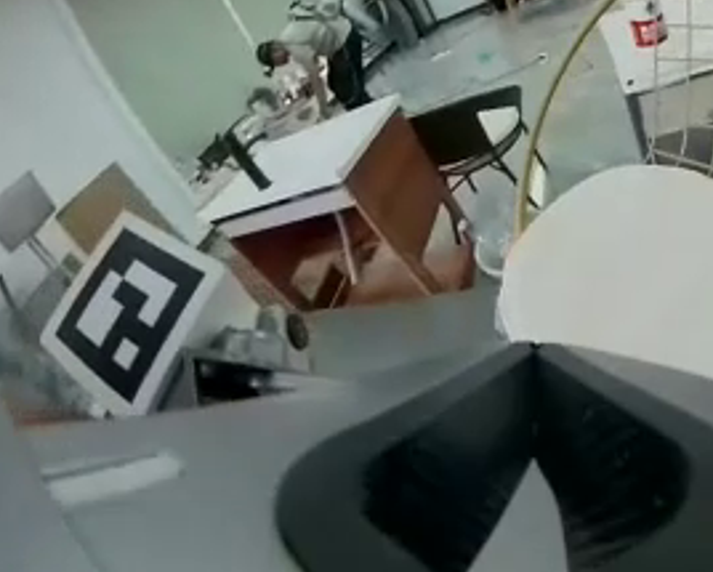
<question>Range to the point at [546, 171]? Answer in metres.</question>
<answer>1.675</answer>
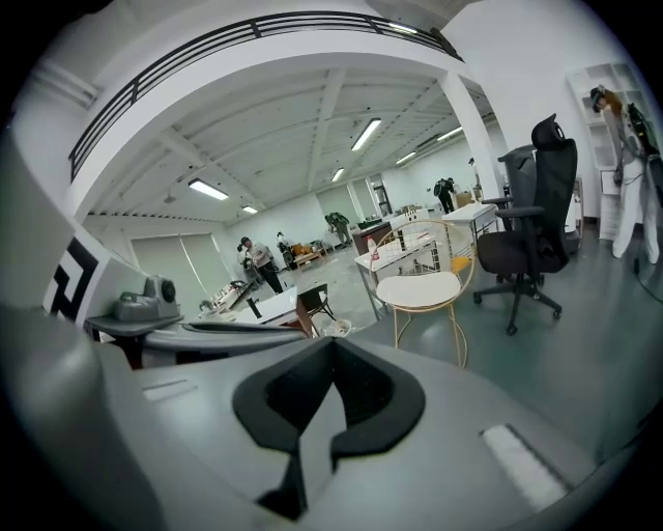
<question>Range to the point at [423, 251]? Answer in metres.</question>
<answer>1.248</answer>
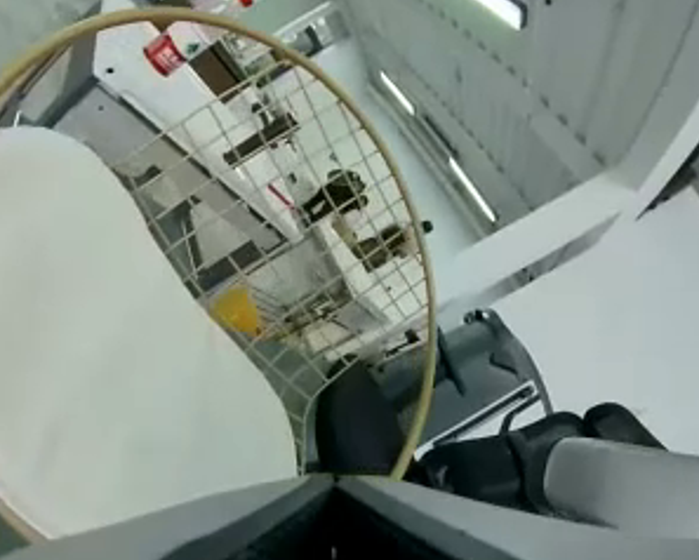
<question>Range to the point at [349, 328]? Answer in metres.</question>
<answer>2.080</answer>
